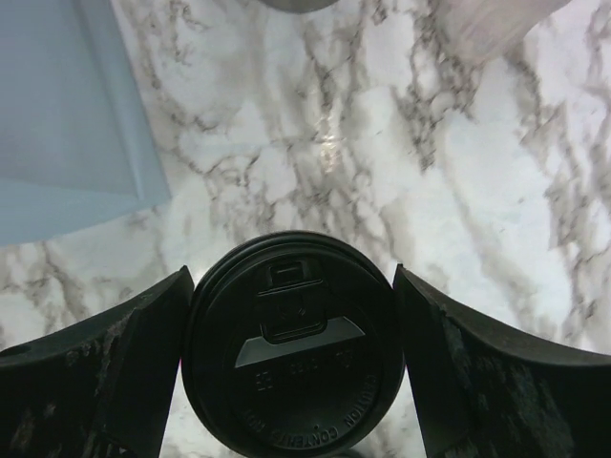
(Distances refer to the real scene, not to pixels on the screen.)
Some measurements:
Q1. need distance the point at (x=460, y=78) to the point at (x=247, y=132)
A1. 174 mm

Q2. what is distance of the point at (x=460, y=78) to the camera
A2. 294 mm

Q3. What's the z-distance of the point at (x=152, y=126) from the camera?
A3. 300 mm

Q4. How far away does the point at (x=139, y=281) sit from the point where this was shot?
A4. 309 mm

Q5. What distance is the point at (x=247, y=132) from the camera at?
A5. 299 mm

